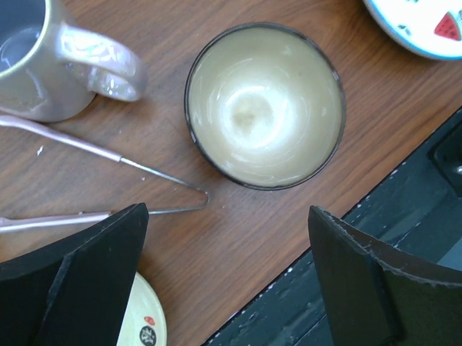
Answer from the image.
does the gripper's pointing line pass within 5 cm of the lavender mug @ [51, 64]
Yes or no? No.
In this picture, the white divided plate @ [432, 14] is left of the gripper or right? Right.
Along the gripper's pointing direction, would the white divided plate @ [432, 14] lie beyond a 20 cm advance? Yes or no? Yes.
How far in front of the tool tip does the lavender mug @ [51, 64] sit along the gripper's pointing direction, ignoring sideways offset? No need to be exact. 7 cm.
